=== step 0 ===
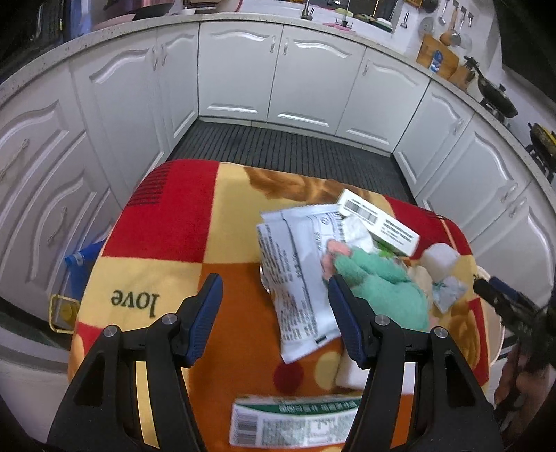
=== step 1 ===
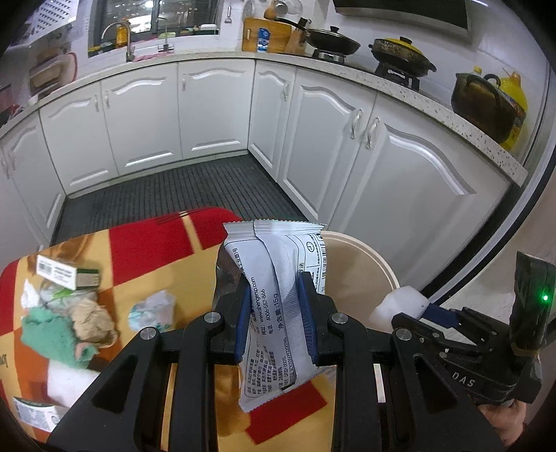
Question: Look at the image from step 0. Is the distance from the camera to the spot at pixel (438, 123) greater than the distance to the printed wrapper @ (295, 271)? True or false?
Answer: true

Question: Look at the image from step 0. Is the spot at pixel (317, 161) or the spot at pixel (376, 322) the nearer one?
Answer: the spot at pixel (376, 322)

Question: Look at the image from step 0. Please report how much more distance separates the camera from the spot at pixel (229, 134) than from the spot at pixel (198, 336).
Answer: 113.3 cm

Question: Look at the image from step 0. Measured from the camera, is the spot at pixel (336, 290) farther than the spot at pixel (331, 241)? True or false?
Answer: false

